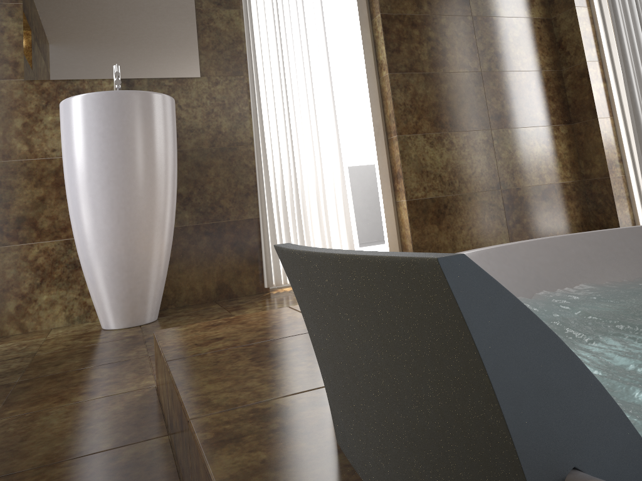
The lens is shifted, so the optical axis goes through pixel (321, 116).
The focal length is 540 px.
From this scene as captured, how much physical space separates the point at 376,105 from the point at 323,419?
8.30 ft

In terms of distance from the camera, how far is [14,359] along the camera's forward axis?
1727 mm

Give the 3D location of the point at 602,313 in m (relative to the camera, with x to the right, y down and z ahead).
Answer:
(0.58, 0.41, 1.12)

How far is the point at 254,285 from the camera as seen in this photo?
8.43ft

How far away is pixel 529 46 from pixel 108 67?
251cm

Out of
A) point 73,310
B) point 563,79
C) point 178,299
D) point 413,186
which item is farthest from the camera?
point 563,79

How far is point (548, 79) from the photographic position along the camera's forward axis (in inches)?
136

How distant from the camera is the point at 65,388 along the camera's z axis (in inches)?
52.4

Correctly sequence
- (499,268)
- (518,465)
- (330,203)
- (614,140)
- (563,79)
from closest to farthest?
(518,465)
(499,268)
(330,203)
(614,140)
(563,79)

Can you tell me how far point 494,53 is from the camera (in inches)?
132

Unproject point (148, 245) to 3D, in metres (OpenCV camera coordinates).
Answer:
(-0.66, 0.50, 2.08)

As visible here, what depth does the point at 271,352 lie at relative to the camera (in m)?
0.96

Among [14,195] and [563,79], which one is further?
[563,79]

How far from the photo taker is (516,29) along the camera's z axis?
345 cm

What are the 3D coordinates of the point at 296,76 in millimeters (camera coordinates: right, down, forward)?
(-126, -208, 2828)

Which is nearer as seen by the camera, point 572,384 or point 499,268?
point 572,384

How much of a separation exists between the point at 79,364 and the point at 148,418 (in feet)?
2.11

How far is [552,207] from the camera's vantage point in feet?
10.7

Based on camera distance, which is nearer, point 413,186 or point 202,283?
point 202,283

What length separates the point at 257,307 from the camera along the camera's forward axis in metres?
2.20

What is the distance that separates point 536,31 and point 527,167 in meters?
0.91

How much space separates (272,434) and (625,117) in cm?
332

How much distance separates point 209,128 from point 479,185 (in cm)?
157
